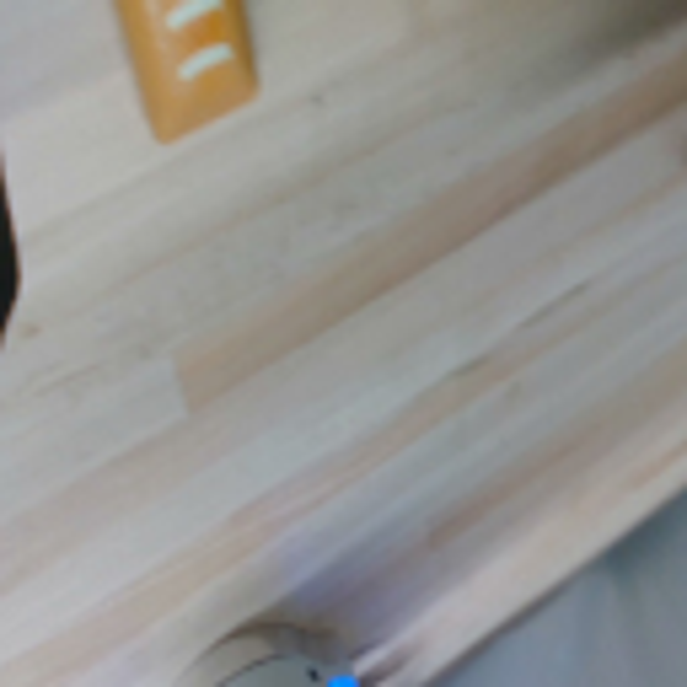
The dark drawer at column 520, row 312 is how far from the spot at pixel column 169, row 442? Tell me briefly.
The camera can't see the dark drawer from here.

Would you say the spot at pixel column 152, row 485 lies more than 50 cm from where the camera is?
No.

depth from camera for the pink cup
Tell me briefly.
I can't find the pink cup in this picture.

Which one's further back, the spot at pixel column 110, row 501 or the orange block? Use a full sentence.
Ranking the spot at pixel column 110, row 501 and the orange block by depth, the farther comes out as the spot at pixel column 110, row 501.

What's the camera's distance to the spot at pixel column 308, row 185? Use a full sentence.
The distance from the camera to the spot at pixel column 308, row 185 is 33.4 cm.

